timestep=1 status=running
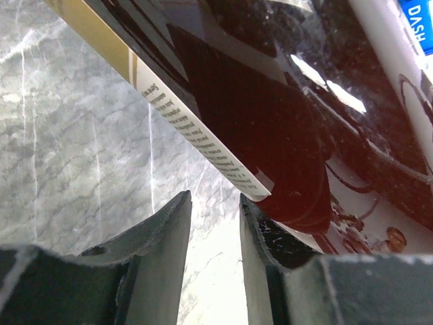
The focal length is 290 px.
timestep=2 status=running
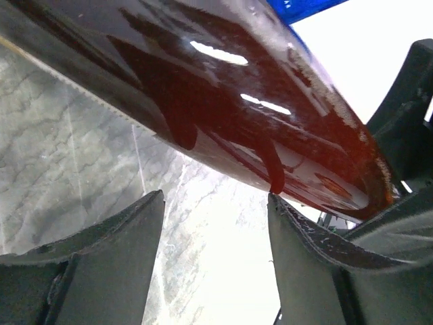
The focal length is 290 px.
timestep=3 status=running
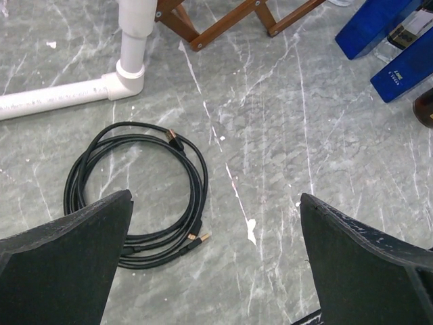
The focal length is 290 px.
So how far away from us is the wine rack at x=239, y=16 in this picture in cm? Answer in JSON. {"value_cm": 43.1}
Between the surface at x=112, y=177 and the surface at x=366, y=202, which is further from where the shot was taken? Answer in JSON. {"value": "surface at x=366, y=202"}
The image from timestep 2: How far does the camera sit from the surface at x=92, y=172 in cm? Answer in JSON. {"value_cm": 16.0}
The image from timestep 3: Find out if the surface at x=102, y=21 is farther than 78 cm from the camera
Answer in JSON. {"value": false}
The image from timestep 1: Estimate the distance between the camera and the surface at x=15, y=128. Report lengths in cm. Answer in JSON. {"value_cm": 15.1}
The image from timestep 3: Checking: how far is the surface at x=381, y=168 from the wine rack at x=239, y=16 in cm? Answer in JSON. {"value_cm": 34.1}
